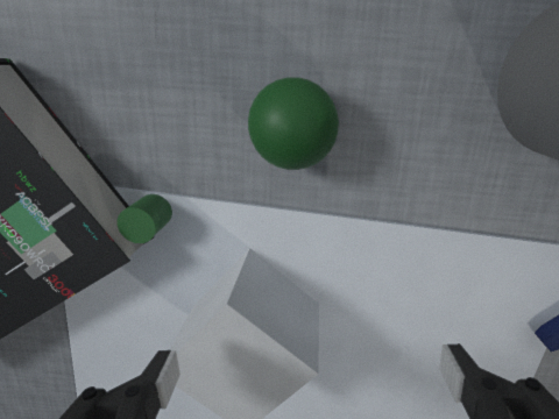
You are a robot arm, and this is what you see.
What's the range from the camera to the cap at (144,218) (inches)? Its depth is about 7.6 inches.
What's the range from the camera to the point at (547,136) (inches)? Its depth is about 5.7 inches.
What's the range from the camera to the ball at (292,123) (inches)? Its depth is about 6.0 inches.
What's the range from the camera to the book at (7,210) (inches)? Its depth is about 7.6 inches.
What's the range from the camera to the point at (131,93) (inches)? Its depth is about 7.8 inches.
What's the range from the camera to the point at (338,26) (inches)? Its depth is about 6.9 inches.
